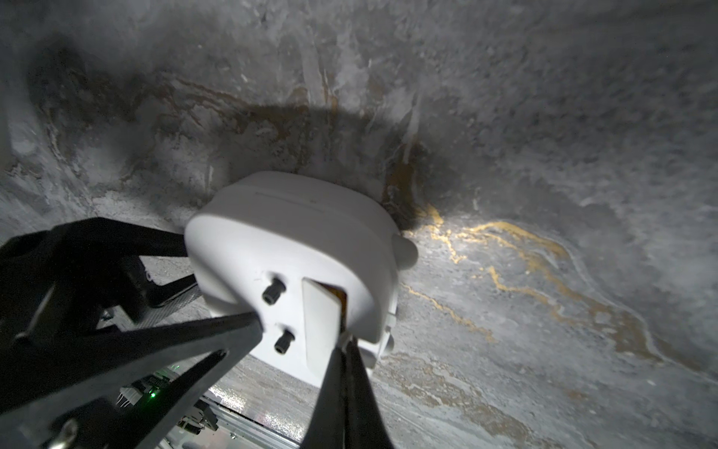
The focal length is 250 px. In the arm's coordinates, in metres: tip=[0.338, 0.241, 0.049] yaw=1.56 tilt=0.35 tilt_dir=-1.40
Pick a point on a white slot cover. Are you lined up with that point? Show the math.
White slot cover: pixel (321, 323)
Spot straight below the gripper: (378, 282)
Offset right in the image ≈ -0.013 m
Offset up in the image ≈ 0.012 m (measured in the arm's xy plane; from this camera angle, the point appears below the landing spot)
Image right, in the arm's axes = (cos(yaw), sin(yaw)) = (cos(1.56), sin(1.56)) = (0.011, 1.000)
Image up, in the arm's axes = (-sin(yaw), cos(yaw)) = (-1.000, 0.011)
Move = offset right × image right + offset up × image up = -0.013 × (0.011, 1.000) + 0.012 × (-1.000, 0.011) = (-0.012, -0.013) m
Goal = tip + move = (0.338, 0.241) + (-0.012, -0.013) = (0.326, 0.228) m
Distance to move = √((-0.012)² + (-0.013)²) = 0.018 m
Lined up (within 0.02 m)? 0.018 < 0.02, so yes
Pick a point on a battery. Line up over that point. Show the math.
Battery: pixel (340, 298)
Spot straight below the gripper: (378, 282)
Offset right in the image ≈ -0.005 m
Offset up in the image ≈ 0.026 m (measured in the arm's xy plane; from this camera angle, the point appears below the landing spot)
Image right, in the arm's axes = (cos(yaw), sin(yaw)) = (cos(1.56), sin(1.56)) = (0.011, 1.000)
Image up, in the arm's axes = (-sin(yaw), cos(yaw)) = (-1.000, 0.011)
Move = offset right × image right + offset up × image up = -0.005 × (0.011, 1.000) + 0.026 × (-1.000, 0.011) = (-0.026, -0.005) m
Goal = tip + move = (0.338, 0.241) + (-0.026, -0.005) = (0.312, 0.236) m
Distance to move = √((-0.026)² + (-0.005)²) = 0.026 m
Lined up to begin with (within 0.02 m)? 0.026 ≥ 0.02, so no
